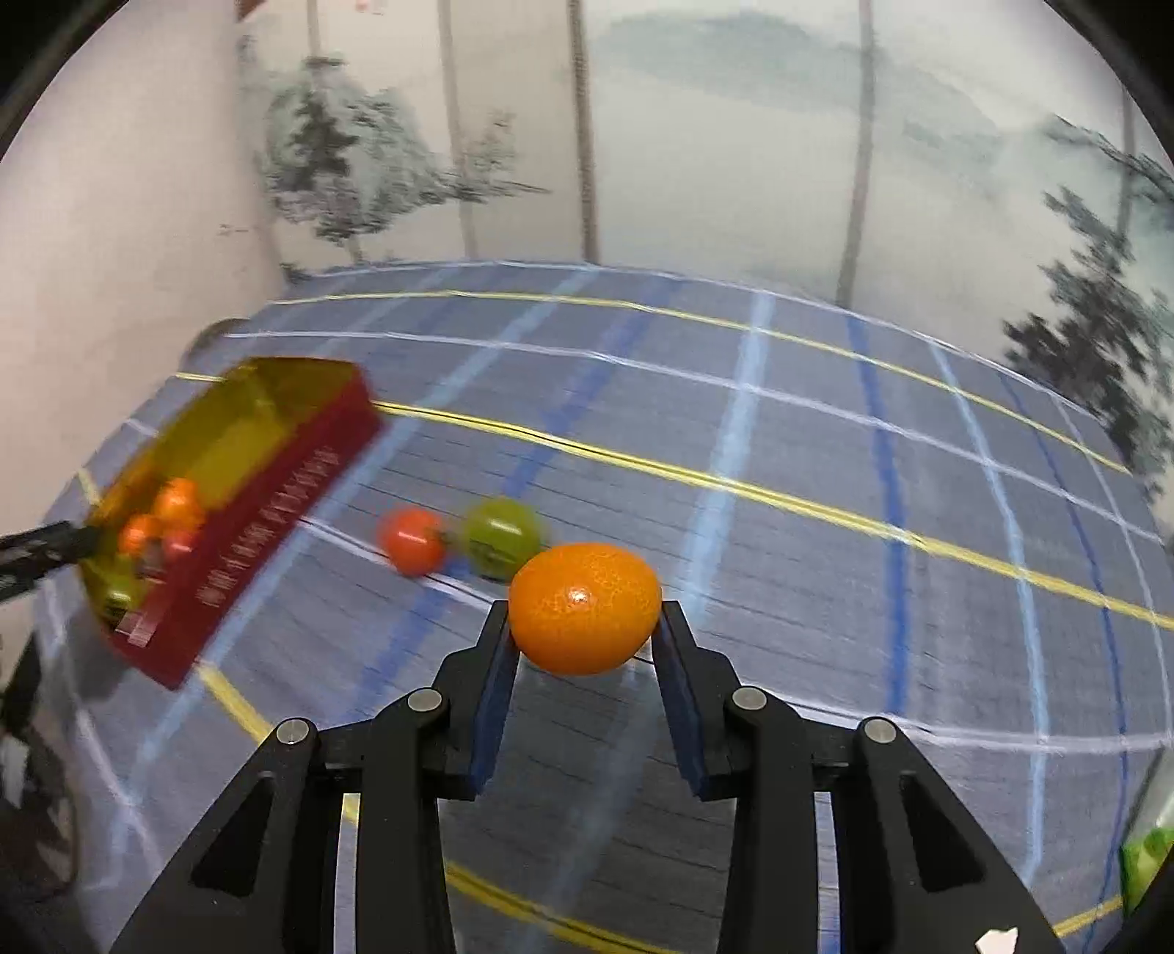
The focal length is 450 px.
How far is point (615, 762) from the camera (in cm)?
14.3
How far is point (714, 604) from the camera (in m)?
0.187
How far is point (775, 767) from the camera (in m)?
0.057
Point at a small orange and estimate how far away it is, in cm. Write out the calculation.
Pixel: (585, 604)
Edge pixels: (508, 608), (660, 608)
Size in pixels = 660 − 508 = 152 px
True size ≈ 3.6 cm
Depth = focal length × true size / size in pixels = 450 × 3.6 / 152 = 10.7 cm
